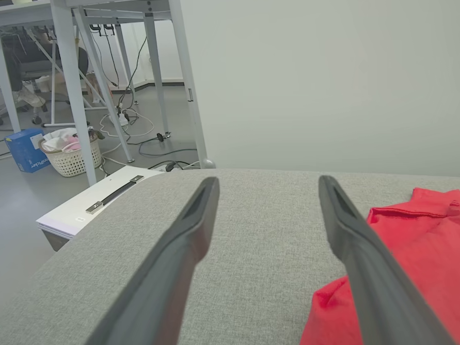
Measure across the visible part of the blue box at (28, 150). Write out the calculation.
Real size ≈ 21.7 cm
Endpoints: (21, 131), (35, 170)
Apparent size = √((35 - 21)² + (170 - 131)²) = 41 px
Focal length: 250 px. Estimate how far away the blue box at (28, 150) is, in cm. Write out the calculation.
Distance from the camera = focal length · real size / apparent size = 250 · 21.7 / 41 = 132.3 cm
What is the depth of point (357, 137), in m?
0.627
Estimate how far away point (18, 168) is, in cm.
141.6
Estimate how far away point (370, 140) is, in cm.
62.1
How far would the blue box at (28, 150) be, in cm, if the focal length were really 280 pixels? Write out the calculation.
Distance from the camera = focal length · real size / apparent size = 280 · 21.7 / 41 = 148.2 cm
